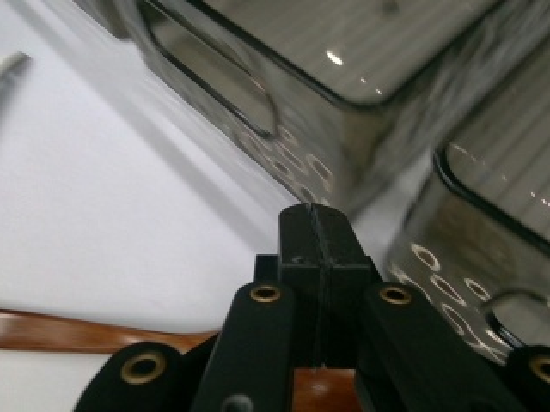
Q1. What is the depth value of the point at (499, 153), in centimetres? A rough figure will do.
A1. Approximately 17 cm

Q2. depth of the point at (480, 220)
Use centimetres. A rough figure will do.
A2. Approximately 8 cm

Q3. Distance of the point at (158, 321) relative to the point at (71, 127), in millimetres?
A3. Approximately 118 mm

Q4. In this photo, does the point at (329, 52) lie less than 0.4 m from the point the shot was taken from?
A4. Yes

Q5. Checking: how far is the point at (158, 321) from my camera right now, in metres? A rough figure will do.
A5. Approximately 0.15 m

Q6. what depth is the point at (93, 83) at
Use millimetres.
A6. Approximately 209 mm

